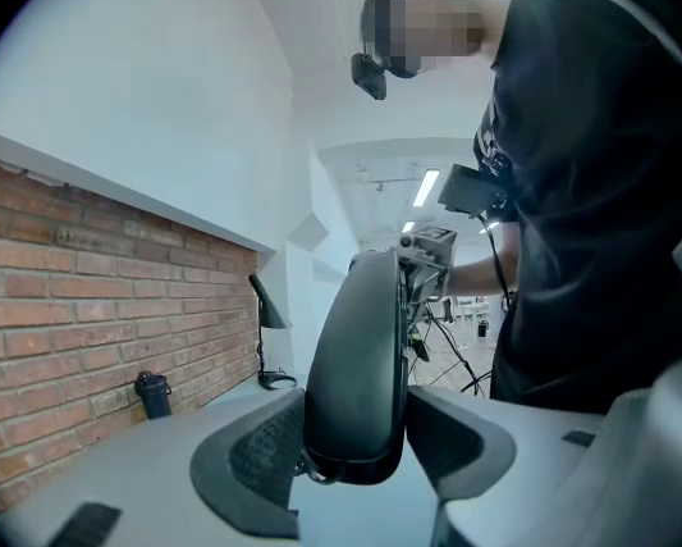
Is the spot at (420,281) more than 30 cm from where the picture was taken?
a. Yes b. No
b
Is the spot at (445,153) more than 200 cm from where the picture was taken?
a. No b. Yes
a
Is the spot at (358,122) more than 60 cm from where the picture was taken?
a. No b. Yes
b
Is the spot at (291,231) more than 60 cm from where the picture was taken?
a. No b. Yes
b
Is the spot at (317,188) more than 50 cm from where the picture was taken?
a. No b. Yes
b
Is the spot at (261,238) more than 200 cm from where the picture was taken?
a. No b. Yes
a
